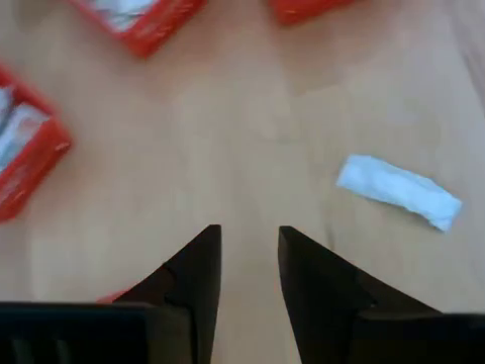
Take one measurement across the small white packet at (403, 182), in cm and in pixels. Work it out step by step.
True size ~ 3.0 cm
Endpoints: (394, 204), (409, 171)
Size in the image = sqrt((409 - 394)**2 + (204 - 171)**2) = 36 px
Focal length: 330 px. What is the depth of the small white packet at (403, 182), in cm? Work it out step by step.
Distance from the camera = focal length * true size / size in the image = 330 * 3.0 / 36 = 27.5 cm
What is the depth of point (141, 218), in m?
0.276
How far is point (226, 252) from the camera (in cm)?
26.5
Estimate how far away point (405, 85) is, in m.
0.274
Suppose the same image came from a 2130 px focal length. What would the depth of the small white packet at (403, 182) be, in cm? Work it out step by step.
Distance from the camera = focal length * true size / size in the image = 2130 * 3.0 / 36 = 177.5 cm
